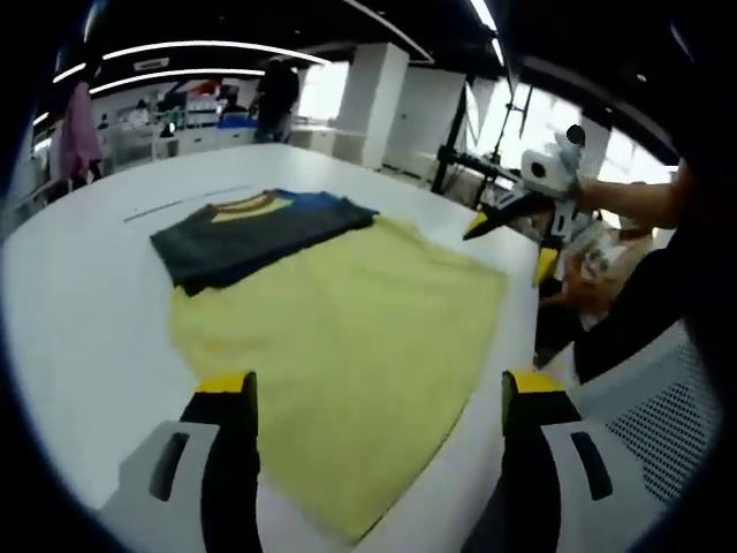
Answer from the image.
Range to the surface at 242,421?
(a) 13 centimetres
(b) 3 centimetres
(c) 6 centimetres
(d) 1 centimetre
Answer: (c)
Judging from the image, how far is the surface at 270,404 from the surface at 242,421?
(a) 7 centimetres
(b) 5 centimetres
Answer: (a)
Next: the surface at 244,154 or the surface at 195,361, which is closer to the camera?
(a) the surface at 195,361
(b) the surface at 244,154
Answer: (a)
How far away does the surface at 377,105 sit from the point where this was shot?
(a) 375 centimetres
(b) 182 centimetres
Answer: (a)
From the surface at 244,154, how far is the surface at 195,361?
(a) 41 centimetres
(b) 81 centimetres
(c) 313 centimetres
(d) 159 centimetres
Answer: (b)
Nearer to camera: the surface at 461,462, or the surface at 465,269?
(a) the surface at 461,462
(b) the surface at 465,269
Answer: (a)
